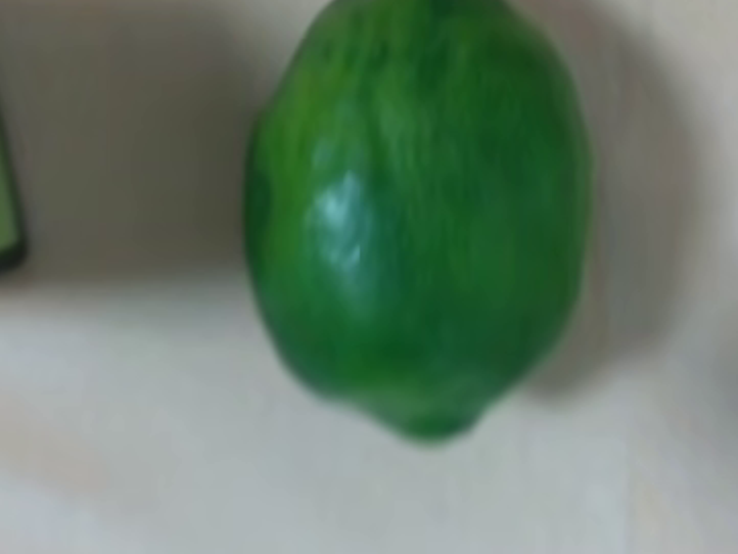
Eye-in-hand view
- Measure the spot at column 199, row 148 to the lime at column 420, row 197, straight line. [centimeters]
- Roughly 7.8 cm.
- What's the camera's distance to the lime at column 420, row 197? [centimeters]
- Roughly 19.6 cm.
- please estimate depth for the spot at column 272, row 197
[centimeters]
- Roughly 21.0 cm.
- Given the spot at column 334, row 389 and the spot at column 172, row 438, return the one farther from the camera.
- The spot at column 172, row 438.
